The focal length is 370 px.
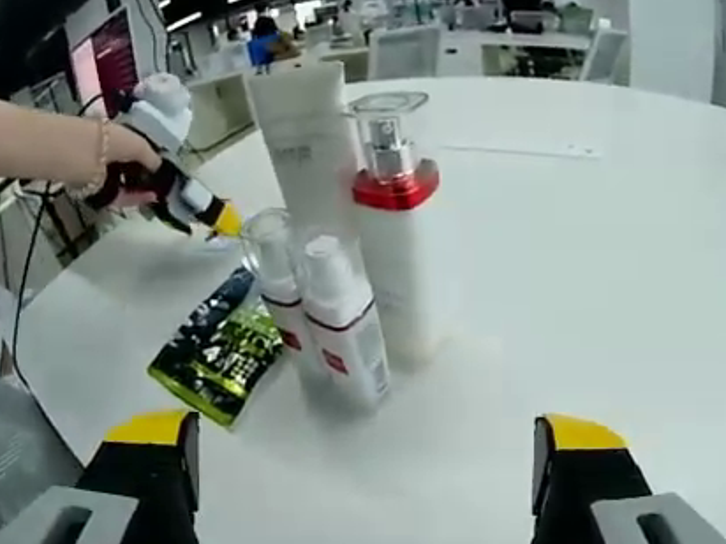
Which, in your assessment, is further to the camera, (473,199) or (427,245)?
(473,199)

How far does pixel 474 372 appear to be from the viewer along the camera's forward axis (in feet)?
0.757

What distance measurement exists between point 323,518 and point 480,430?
0.102m

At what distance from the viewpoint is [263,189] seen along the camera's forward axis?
1.739 ft

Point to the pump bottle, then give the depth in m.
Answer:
[393,229], 0.180 m

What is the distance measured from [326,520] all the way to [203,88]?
3.805 metres

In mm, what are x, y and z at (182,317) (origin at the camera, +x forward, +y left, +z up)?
(323, 172, -46)

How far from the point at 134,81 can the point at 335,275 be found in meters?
0.666

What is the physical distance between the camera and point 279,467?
0.651 ft

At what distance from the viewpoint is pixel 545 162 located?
17.55 inches

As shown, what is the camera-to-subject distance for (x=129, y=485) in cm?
6.3

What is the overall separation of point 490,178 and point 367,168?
1.009 feet

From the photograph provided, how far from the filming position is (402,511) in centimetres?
16.7

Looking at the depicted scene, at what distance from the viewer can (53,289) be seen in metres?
0.420

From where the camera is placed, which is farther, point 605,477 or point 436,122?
point 436,122

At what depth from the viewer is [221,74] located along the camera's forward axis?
2.817 metres

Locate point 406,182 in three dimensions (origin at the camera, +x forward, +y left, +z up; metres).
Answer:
(0.170, -0.020, 0.042)

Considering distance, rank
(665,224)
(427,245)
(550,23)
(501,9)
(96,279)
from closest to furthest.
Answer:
(427,245) < (665,224) < (96,279) < (550,23) < (501,9)
